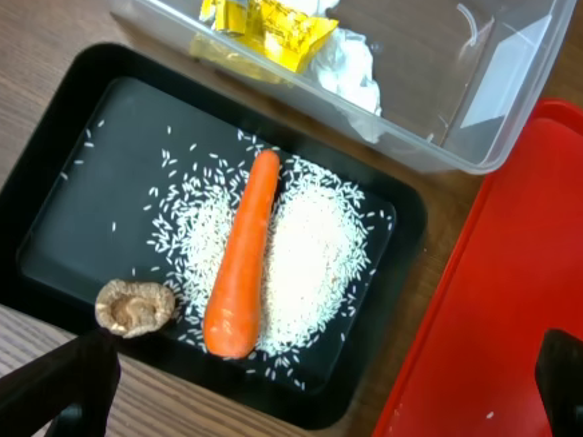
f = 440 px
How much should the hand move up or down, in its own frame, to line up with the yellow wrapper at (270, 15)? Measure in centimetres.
up by 5.4 centimetres

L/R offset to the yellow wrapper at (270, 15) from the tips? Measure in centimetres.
left by 4.1 centimetres

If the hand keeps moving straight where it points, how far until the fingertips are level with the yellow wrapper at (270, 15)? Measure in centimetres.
25.0 centimetres

